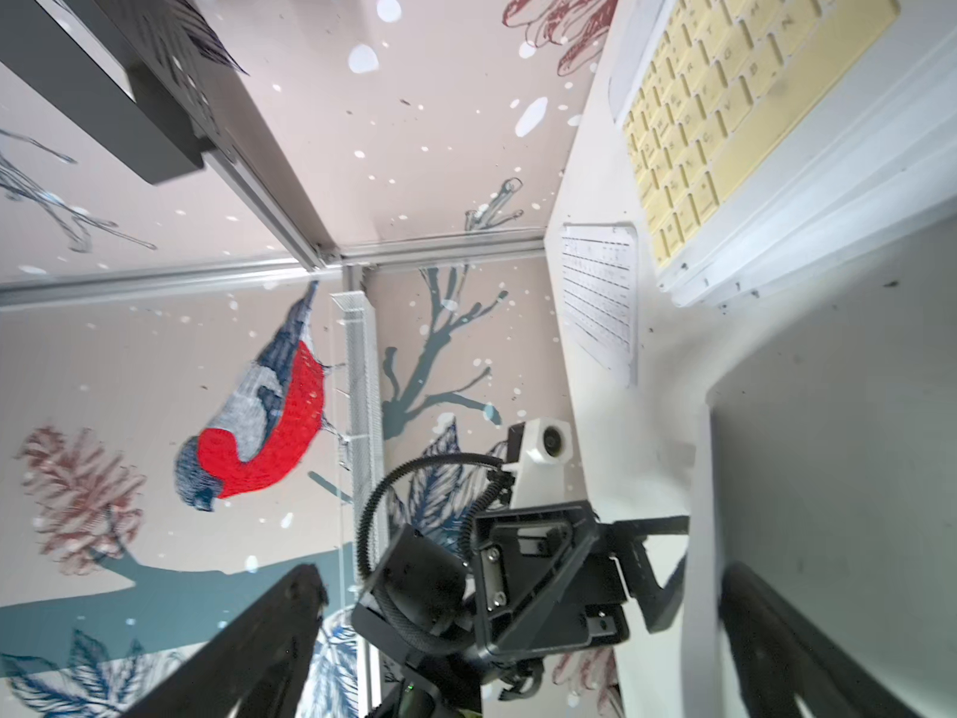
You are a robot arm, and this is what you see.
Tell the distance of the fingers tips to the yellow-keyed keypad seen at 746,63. ~198 mm
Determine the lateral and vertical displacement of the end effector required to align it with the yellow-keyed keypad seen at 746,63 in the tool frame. right: 91 mm and up: 113 mm
